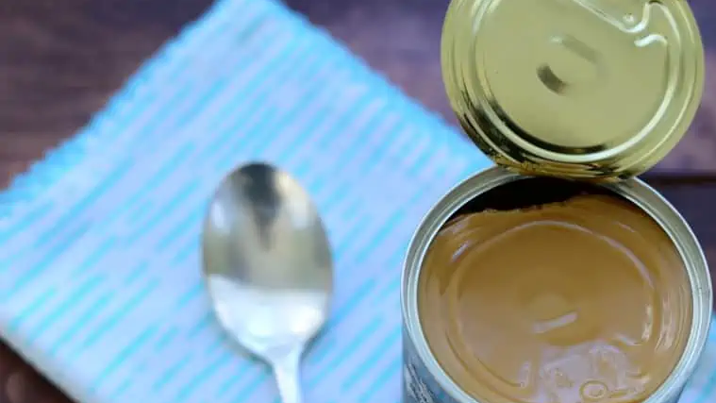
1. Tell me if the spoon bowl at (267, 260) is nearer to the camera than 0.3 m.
No
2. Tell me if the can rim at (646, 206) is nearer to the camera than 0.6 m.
Yes
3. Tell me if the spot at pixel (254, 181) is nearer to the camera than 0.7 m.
Yes
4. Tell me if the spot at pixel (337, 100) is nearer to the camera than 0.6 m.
Yes
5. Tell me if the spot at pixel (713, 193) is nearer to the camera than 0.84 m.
Yes
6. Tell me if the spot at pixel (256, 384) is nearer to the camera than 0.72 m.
Yes
